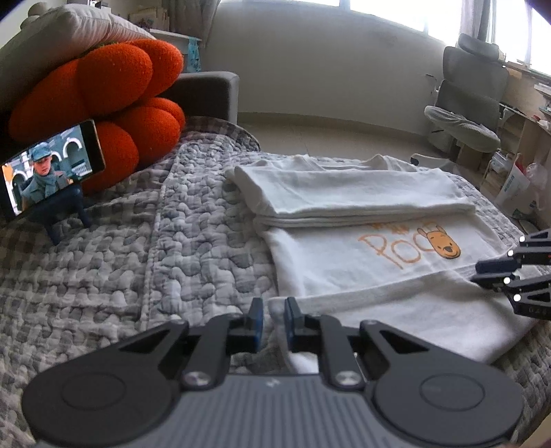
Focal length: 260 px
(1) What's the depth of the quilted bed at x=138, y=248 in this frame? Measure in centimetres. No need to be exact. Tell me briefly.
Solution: Around 25 cm.
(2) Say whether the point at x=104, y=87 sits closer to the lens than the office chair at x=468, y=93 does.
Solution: yes
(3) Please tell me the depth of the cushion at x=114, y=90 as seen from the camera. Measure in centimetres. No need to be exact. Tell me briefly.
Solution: Roughly 27 cm.
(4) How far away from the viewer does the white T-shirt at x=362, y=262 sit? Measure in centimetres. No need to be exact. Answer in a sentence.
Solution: It's about 23 cm away.
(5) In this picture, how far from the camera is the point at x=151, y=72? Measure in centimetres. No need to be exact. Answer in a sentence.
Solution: It's roughly 31 cm from the lens.
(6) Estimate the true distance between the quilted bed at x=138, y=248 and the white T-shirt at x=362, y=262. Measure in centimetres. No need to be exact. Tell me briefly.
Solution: Approximately 23 cm.
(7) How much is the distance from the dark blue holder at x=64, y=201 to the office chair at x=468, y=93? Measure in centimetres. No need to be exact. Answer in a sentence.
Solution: The distance is about 198 cm.
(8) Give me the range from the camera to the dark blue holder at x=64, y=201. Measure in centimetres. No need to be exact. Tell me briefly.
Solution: Approximately 24 cm.
